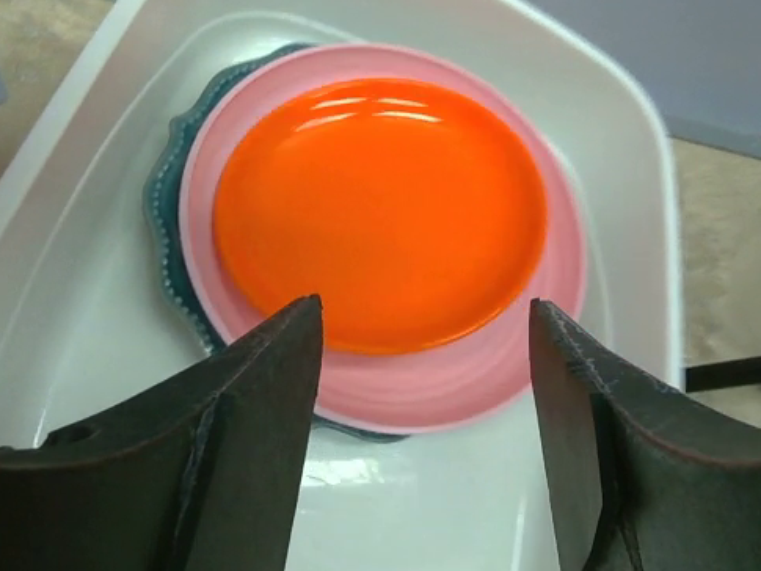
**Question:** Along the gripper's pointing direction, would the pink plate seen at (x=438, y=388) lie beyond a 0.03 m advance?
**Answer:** yes

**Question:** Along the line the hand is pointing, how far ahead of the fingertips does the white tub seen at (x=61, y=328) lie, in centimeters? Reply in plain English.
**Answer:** Only counting the approach direction, the white tub seen at (x=61, y=328) is forward of the fingertip plane by 4.7 cm.

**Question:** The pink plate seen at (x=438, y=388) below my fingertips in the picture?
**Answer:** Yes.

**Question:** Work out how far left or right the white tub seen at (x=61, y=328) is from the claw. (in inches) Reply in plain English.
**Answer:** The lateral offset of the white tub seen at (x=61, y=328) from the gripper fingertips is 5.9 in to the left.

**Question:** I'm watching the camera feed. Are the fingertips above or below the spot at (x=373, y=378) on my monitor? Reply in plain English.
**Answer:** The fingertips appear above the spot at (x=373, y=378) in the image.

